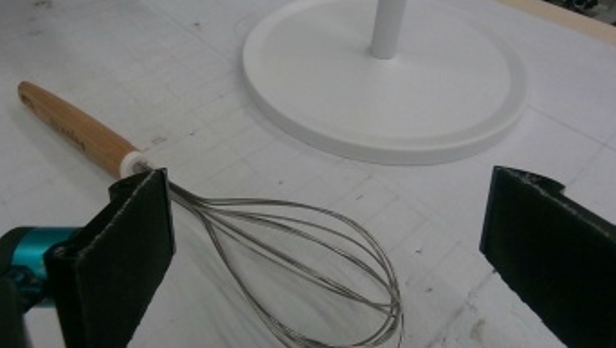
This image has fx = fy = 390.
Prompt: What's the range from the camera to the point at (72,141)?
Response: 21.9 centimetres

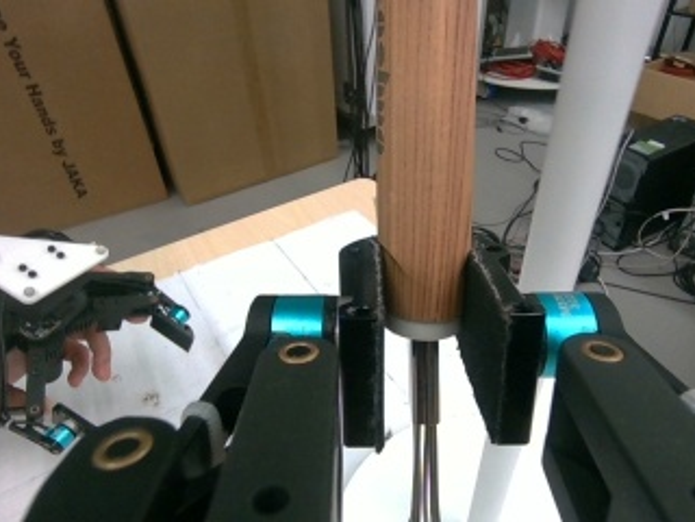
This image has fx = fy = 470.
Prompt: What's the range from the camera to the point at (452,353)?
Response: 48.4 centimetres

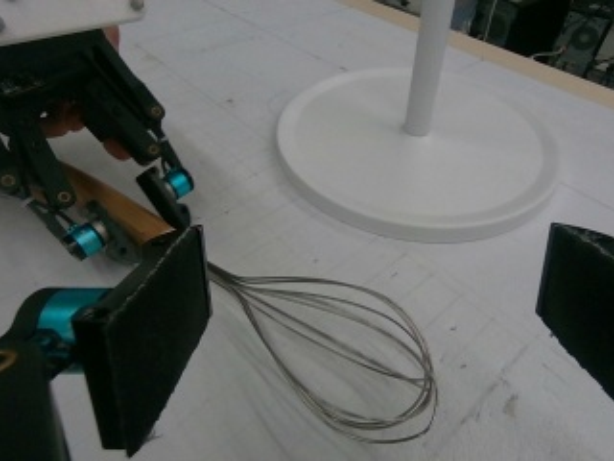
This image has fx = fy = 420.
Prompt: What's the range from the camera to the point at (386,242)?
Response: 24.4 centimetres

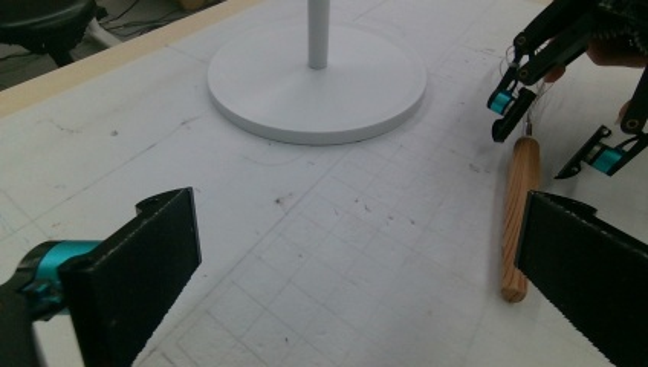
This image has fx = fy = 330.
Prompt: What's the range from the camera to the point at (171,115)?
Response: 28.5 centimetres

